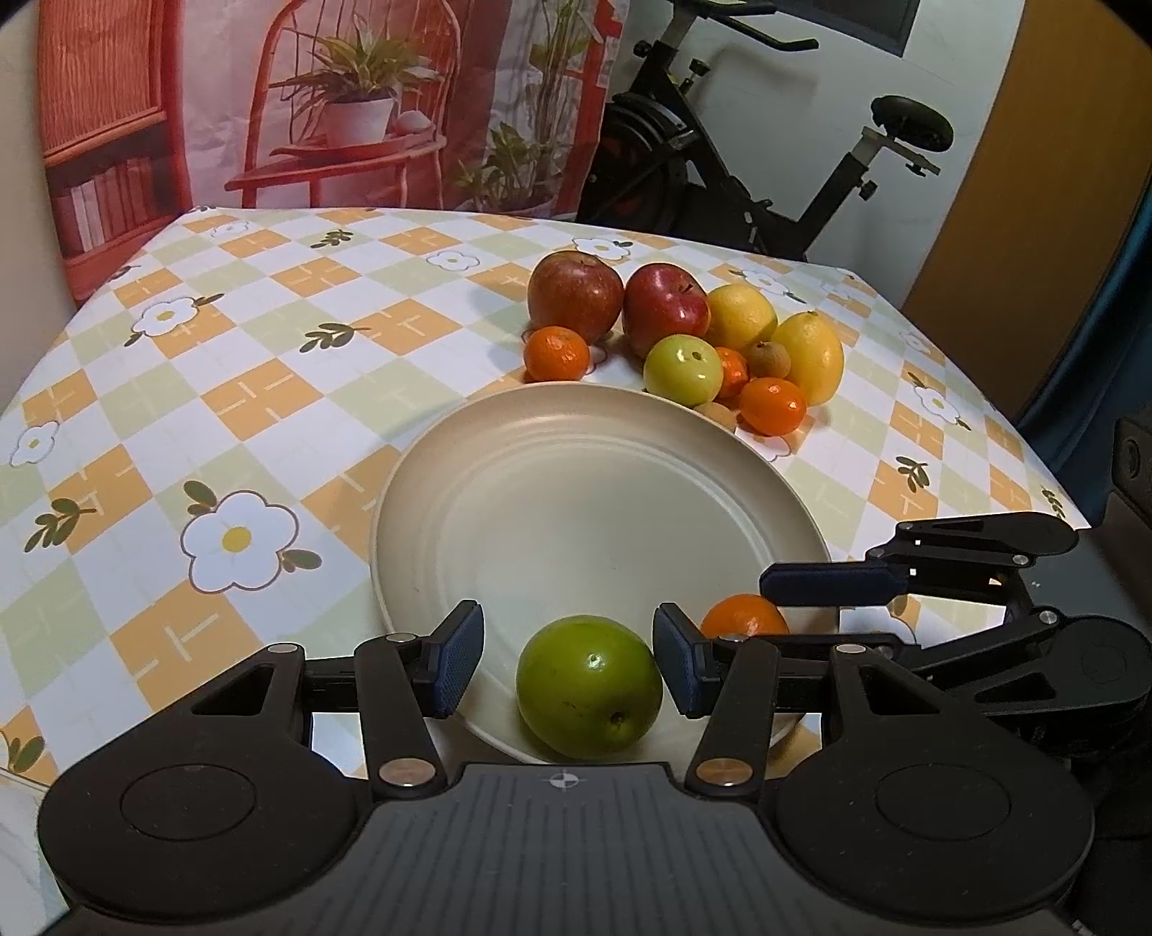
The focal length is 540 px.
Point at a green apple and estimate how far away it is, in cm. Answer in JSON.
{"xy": [590, 690], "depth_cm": 13.6}
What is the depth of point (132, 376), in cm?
25.0
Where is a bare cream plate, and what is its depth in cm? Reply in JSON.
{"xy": [546, 502], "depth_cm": 23.9}
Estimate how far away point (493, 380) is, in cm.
30.5
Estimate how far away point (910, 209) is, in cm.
107.7
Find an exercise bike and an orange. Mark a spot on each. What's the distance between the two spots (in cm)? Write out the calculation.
Exercise bike: at (638, 186), depth ≈ 127.5 cm
Orange: at (558, 352), depth ≈ 29.2 cm
Gap across the image ≈ 75.5 cm
Depth gap = 127.5 − 29.2 = 98.3 cm
Straight-line distance = √(gap across the image² + depth gap²) = √(75.5² + 98.3²) = 123.9 cm
